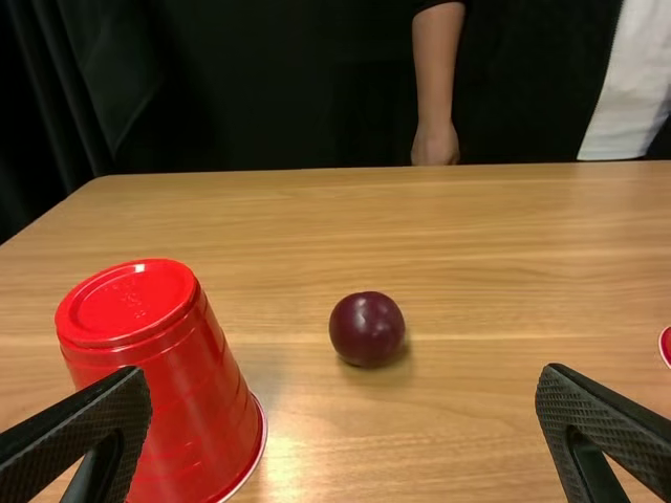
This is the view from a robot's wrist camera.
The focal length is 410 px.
**Question:** What's the 3D distance pixel (263, 170) to pixel (297, 239)?
**Answer:** 214 mm.

**Question:** What's the depth to pixel (355, 232)?
**Answer:** 453 mm.

**Question:** How much further from the lens than pixel (277, 485) is pixel (297, 239)?
**Answer:** 221 mm.

**Question:** what is distance of pixel (263, 170) to the camera
**Answer:** 616 mm.

**Question:** How far from the camera would you say pixel (121, 472) is?
**Answer:** 71 mm.

**Question:** Along the viewing direction, how far away is pixel (134, 93)?
**Answer:** 617 mm.

**Question:** How far is pixel (355, 232) away from pixel (277, 485)?
**Answer:** 279 mm.

